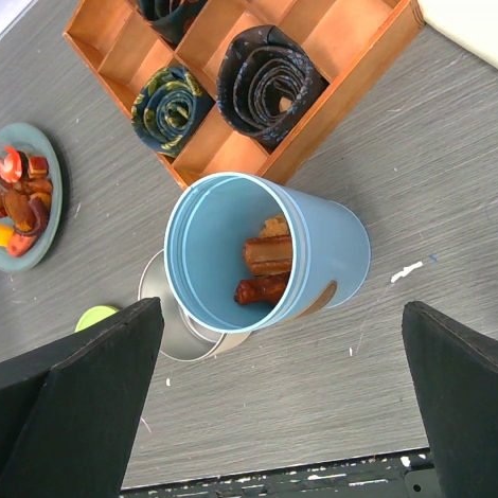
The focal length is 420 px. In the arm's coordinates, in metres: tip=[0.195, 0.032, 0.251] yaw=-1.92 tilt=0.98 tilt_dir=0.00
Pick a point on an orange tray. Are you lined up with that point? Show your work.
Orange tray: pixel (352, 39)
Where the gripper would land if lowered vertically: (411, 285)
Error right in the picture ~ -0.049 m
Error up in the picture ~ 0.229 m
Picture right, in the arm's axes = (cos(yaw), sin(yaw)) = (cos(-1.92), sin(-1.92)) = (-0.342, -0.940)
Picture up, in the arm's axes = (-sin(yaw), cos(yaw)) = (0.940, -0.342)
Move = error right * picture right + error up * picture up = -0.049 * (-0.342, -0.940) + 0.229 * (0.940, -0.342) = (0.232, -0.032) m
Target = tip + move = (0.195, 0.032) + (0.232, -0.032) = (0.427, 0.000) m
Distance to move = sqrt(0.232**2 + (-0.032)**2) = 0.234 m
Lined up (within 0.02 m)? 0.234 >= 0.02, so no
